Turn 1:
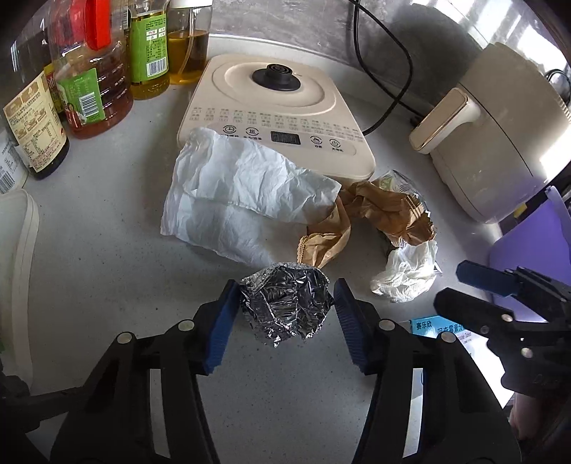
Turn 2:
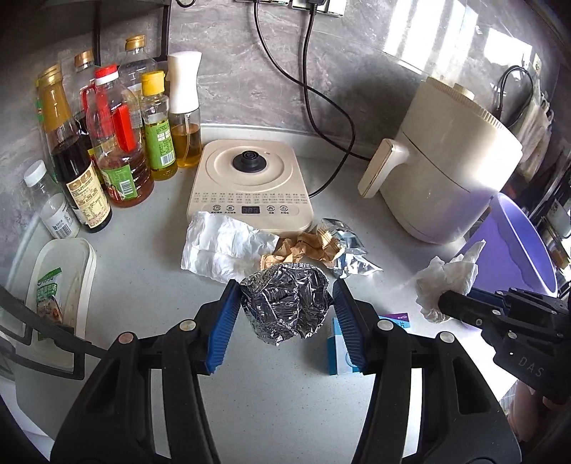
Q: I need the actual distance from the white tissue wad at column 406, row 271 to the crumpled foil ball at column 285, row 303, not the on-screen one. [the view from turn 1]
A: My estimate is 89mm.
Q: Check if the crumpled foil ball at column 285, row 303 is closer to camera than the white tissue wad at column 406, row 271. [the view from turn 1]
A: yes
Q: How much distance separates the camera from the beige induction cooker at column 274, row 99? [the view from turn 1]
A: The depth is 185mm.
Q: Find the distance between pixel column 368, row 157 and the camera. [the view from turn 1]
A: Around 178mm.
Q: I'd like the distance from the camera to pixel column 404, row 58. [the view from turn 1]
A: Its depth is about 234mm.
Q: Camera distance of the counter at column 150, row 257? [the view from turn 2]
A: Roughly 238mm.
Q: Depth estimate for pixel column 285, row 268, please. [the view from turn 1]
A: Maybe 99mm.
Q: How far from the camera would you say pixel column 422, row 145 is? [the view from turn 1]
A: It's about 226mm away.
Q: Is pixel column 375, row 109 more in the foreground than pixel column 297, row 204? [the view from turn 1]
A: no
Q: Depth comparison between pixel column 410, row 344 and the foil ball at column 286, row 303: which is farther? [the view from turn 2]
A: The foil ball at column 286, row 303, by depth.
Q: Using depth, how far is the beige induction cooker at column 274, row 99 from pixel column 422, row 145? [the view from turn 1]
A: roughly 190mm
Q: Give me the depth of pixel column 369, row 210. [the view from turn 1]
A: Its depth is about 135mm.
